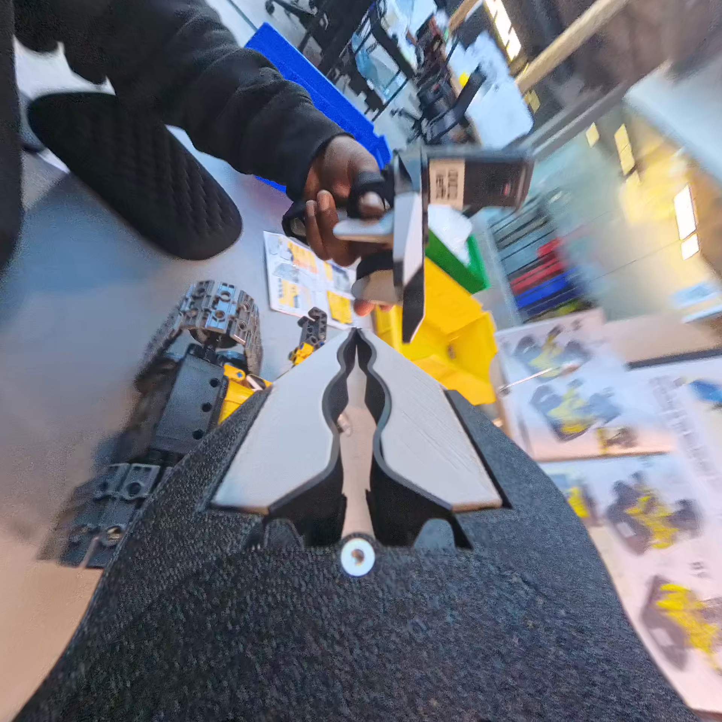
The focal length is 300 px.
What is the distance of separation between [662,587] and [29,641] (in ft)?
1.471

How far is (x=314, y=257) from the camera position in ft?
1.554

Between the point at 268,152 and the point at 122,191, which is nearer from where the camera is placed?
the point at 268,152

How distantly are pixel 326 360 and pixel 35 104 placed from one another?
0.378 m

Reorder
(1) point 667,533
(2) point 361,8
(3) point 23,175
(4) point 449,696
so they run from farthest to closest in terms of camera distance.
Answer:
(2) point 361,8, (1) point 667,533, (3) point 23,175, (4) point 449,696

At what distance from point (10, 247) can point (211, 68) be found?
0.197m

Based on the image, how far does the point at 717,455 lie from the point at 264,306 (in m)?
0.490

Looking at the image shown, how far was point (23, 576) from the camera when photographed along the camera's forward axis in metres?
0.174

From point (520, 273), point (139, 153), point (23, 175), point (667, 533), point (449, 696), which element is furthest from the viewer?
point (520, 273)

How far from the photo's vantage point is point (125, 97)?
266 millimetres

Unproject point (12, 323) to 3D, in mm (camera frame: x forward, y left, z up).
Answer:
(210, 242, 26)

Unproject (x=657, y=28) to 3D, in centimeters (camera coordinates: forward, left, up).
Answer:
(401.1, -393.1, 440.4)

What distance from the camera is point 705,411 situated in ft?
1.005

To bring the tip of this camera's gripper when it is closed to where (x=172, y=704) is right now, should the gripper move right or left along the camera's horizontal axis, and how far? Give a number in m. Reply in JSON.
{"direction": "left", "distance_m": 0.023}

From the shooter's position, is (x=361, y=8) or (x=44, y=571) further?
(x=361, y=8)

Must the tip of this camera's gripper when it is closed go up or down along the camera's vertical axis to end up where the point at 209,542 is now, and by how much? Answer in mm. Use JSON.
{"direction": "down", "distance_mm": 49}

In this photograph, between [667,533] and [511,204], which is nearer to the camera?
[511,204]

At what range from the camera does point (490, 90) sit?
335.1cm

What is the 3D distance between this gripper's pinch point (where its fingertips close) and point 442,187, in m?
0.192

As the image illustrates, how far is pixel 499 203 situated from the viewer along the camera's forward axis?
0.826 feet

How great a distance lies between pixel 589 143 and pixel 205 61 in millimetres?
6600

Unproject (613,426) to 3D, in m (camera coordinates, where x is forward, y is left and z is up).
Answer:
(0.321, -0.267, -0.069)

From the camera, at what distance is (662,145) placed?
3940 mm

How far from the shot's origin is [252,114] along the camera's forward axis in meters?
0.246

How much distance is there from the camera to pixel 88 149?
0.273 meters

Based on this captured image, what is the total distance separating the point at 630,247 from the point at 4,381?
5233 mm

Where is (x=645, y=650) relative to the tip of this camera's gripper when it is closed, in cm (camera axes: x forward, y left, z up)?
(-10.8, -4.2, -5.7)
